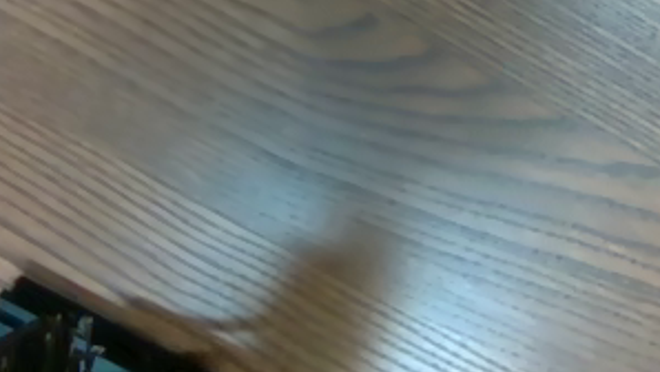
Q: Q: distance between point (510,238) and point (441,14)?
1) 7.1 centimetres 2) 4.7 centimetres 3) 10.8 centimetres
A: 3
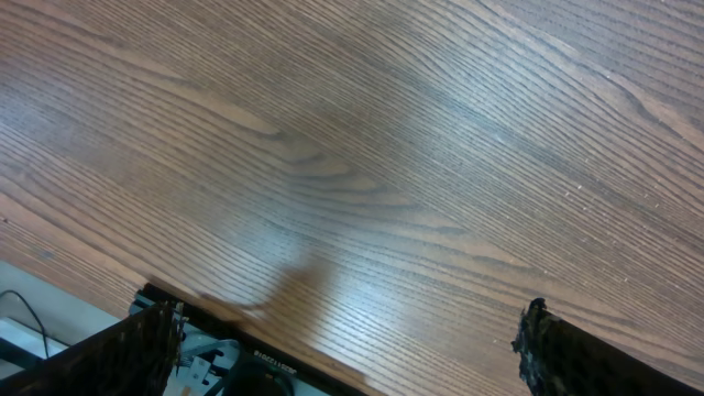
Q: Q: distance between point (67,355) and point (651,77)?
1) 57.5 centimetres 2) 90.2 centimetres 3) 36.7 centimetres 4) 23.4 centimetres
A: 3
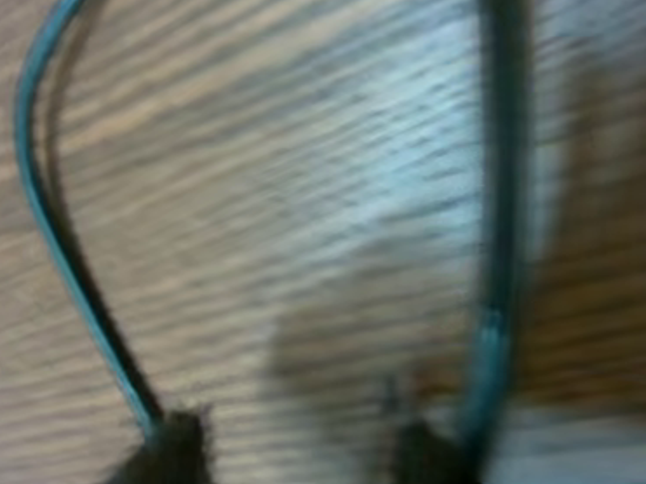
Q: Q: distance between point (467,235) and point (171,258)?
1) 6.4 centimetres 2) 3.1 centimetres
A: 1
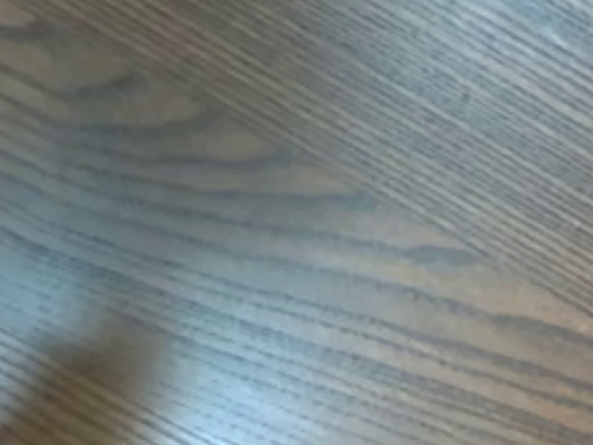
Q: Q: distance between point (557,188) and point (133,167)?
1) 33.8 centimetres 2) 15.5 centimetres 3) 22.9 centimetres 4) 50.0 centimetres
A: 2
